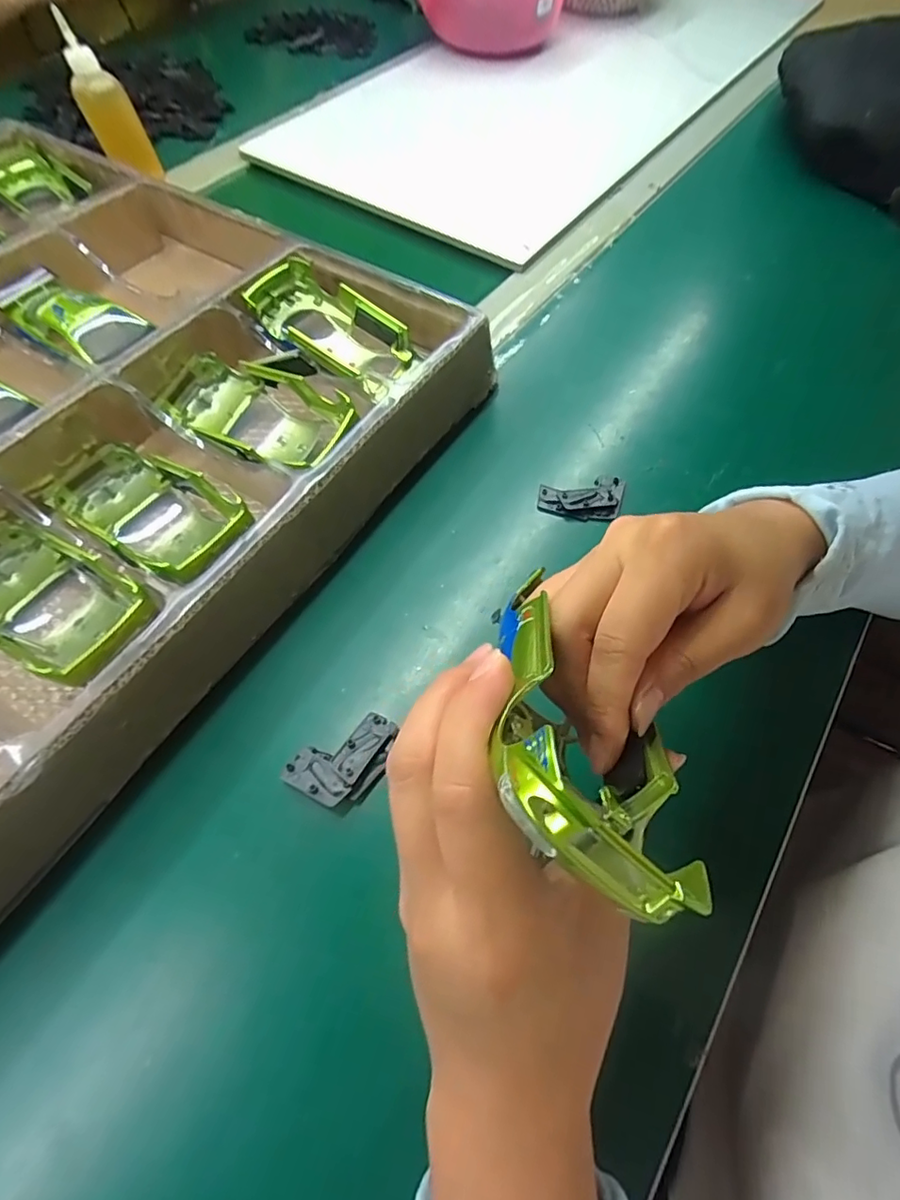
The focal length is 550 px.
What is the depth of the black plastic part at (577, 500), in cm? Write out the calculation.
Edges: (537, 499), (623, 499)
True size ≈ 5.3 cm
Size in the image = 623 - 537 = 86 px
Distance from the camera = focal length * true size / size in the image = 550 * 5.3 / 86 = 33.9 cm
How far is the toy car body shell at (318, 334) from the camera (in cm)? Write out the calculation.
Edges: (258, 277), (406, 371)
True size ≈ 11.8 cm
Size in the image = sqrt((406 - 258)^2 + (371 - 277)^2) = 175 px
Distance from the camera = focal length * true size / size in the image = 550 * 11.8 / 175 = 37.1 cm
